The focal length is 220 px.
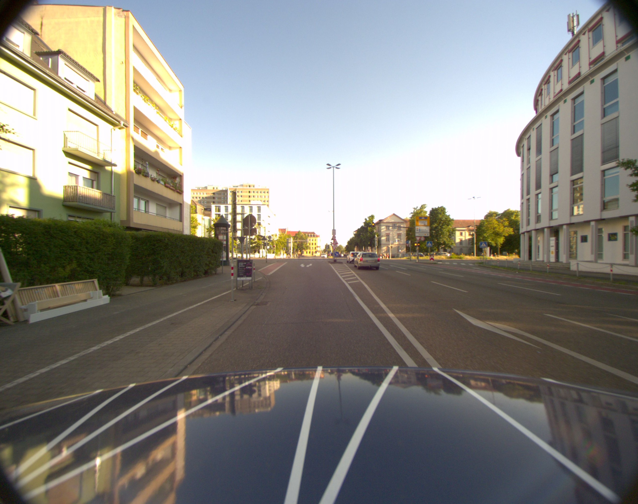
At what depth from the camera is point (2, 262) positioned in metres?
4.73

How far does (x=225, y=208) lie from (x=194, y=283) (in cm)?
7318

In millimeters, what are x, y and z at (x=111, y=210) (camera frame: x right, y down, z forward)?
(-13264, -2774, 14261)

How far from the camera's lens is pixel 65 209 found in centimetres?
1235

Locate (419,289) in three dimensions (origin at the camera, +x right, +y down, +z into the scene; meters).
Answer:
(4.04, 1.42, 9.16)

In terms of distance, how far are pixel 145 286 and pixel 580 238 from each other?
3367 cm

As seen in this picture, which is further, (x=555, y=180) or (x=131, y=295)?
(x=555, y=180)

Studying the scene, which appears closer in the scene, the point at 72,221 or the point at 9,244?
the point at 9,244

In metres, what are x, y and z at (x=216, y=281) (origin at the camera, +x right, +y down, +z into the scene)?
(-5.71, 1.51, 12.31)

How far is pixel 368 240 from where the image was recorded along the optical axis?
259 ft

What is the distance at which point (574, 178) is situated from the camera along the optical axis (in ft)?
64.6

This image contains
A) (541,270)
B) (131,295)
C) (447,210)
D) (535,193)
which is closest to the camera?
(131,295)

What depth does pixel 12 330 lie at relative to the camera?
478 cm

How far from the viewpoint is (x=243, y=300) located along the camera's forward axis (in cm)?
805

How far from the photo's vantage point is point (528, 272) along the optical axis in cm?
1793

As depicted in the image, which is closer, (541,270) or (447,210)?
(541,270)

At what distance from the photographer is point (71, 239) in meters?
6.06

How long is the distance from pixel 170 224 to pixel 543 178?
37.2m

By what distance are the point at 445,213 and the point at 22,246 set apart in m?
81.1

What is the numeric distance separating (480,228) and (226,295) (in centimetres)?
8296

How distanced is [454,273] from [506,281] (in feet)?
12.8

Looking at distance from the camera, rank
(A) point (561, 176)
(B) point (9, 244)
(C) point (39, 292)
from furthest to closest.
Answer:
(A) point (561, 176) > (C) point (39, 292) > (B) point (9, 244)

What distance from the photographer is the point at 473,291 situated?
28.5ft
